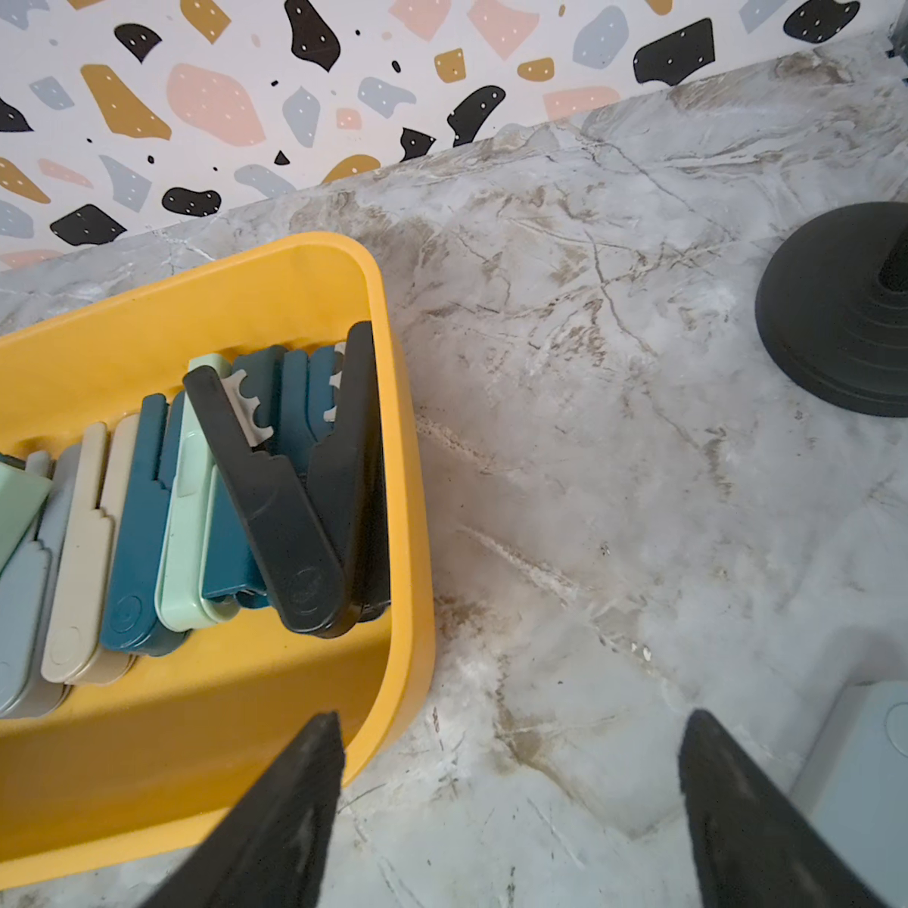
Input: The black stand @ column 893, row 306 within 50 centimetres of the fingers' ends? (yes/no)
Output: yes
